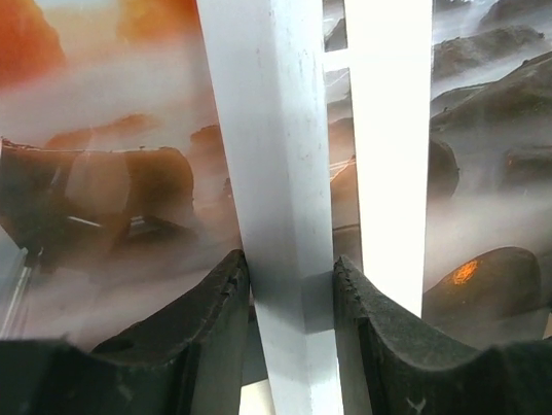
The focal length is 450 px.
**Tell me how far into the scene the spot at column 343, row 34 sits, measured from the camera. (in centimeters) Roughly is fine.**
Looks like 12 centimeters.

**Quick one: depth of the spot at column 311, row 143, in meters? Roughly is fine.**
Close to 0.11 meters.

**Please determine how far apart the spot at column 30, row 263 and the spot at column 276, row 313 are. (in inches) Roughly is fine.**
3 inches

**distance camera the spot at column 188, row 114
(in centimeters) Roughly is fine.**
It's about 12 centimeters away.

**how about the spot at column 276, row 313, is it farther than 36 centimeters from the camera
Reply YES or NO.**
NO

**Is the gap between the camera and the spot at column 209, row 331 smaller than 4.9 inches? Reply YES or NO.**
YES

